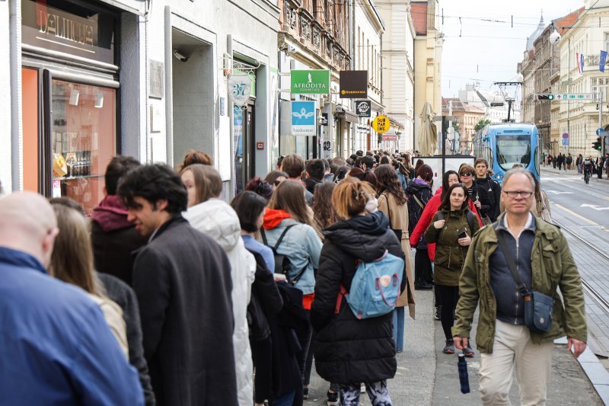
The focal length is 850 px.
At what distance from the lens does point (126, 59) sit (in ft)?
33.4

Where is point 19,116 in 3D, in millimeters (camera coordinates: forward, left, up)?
(7371, 2472, 746)

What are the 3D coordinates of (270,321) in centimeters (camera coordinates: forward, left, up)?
(587, 23, -81)

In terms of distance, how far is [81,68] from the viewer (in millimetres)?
9094

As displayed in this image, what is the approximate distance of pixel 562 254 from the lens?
17.4 ft

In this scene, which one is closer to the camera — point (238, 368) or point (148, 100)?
point (238, 368)

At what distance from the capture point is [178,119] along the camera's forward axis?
45.3 feet

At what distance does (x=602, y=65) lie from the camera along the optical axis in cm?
6344

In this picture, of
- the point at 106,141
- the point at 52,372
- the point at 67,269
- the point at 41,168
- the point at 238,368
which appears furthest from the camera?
the point at 106,141

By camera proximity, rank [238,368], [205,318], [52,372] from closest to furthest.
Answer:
1. [52,372]
2. [205,318]
3. [238,368]

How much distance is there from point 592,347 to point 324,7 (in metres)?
21.5

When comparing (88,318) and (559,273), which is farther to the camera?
(559,273)

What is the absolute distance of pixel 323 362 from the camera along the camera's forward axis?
5527mm

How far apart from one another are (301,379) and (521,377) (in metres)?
1.53

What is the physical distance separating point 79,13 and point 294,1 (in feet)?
43.5

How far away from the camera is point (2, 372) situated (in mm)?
2256

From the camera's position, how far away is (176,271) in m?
3.71

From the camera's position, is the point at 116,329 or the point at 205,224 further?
the point at 205,224

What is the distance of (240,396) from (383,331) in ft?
3.61

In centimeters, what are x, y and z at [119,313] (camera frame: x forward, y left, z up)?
(303, 66, -39)

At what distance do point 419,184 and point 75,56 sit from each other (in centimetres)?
536

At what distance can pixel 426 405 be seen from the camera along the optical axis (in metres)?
6.71

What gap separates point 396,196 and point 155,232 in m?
5.51
